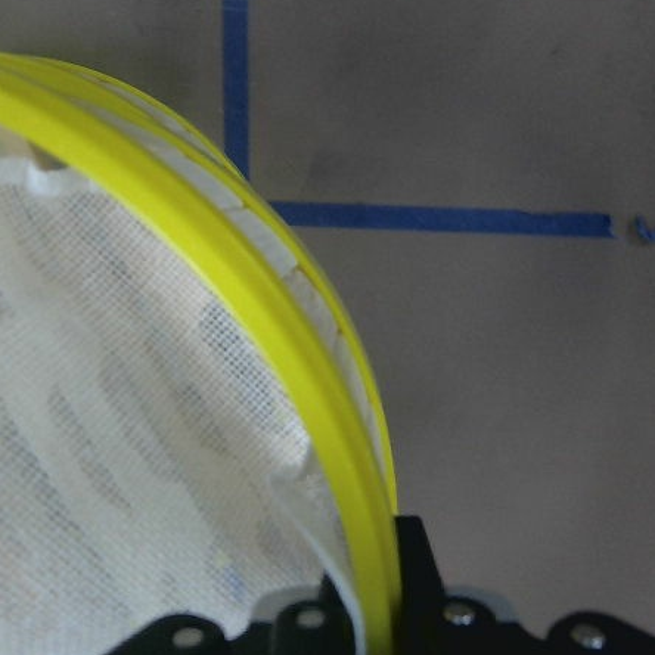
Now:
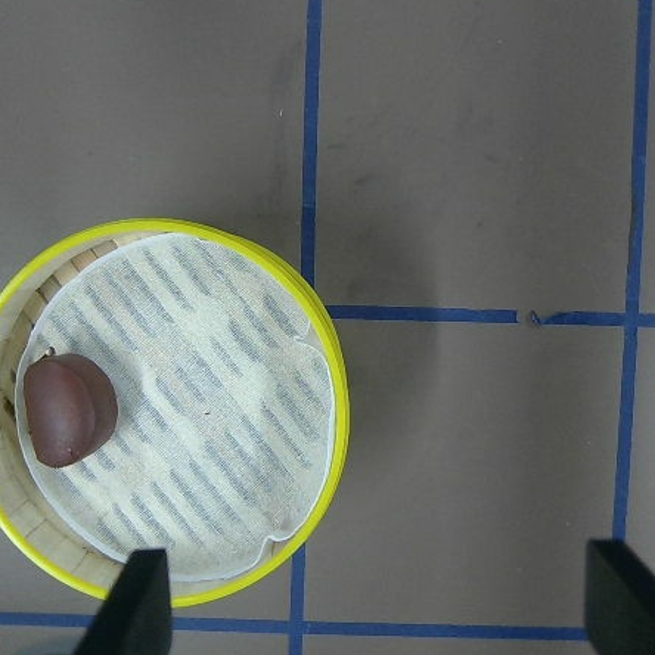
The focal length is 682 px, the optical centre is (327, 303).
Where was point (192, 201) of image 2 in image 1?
[16, 4]
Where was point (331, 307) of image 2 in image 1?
[281, 206]
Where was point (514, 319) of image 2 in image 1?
[605, 230]
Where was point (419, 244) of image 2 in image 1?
[442, 89]
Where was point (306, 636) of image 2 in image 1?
out of view
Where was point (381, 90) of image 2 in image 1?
out of view
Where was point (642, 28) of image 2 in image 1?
out of view
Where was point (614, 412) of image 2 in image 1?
out of view
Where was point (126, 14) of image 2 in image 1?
out of view
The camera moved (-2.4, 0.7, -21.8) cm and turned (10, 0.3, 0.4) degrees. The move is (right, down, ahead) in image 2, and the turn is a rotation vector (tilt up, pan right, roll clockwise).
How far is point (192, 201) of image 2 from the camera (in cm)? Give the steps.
Same point in image 1: (16, 4)
Lens distortion: small
Without the rotation = (16, 4) rotated by (-10, -0.3, -0.4) degrees = (28, 139)
Shift in x = 28 − 192 = -164 px
Pixels from centre = 28 − 327 = -299 px
Depth = (focal length × move right − pixels from centre × move ahead) ÷ shift = (682 × (-2.4) − (-299) × (-21.8)) ÷ (-164) = (-1636.8 − 6518.2) ÷ (-164) = -8155 ÷ (-164) = 49.7 cm
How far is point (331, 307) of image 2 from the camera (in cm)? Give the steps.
Same point in image 1: (281, 206)
Lens distortion: small
Without the rotation = (281, 206) rotated by (-10, -0.3, -0.4) degrees = (278, 326)
Shift in x = 278 − 331 = -53 px
Pixels from centre = 278 − 327 = -49 px
Depth = (focal length × move right − pixels from centre × move ahead) ÷ shift = (682 × (-2.4) − (-49) × (-21.8)) ÷ (-53) = (-1636.8 − 1068.2) ÷ (-53) = -2705 ÷ (-53) = 51.0 cm
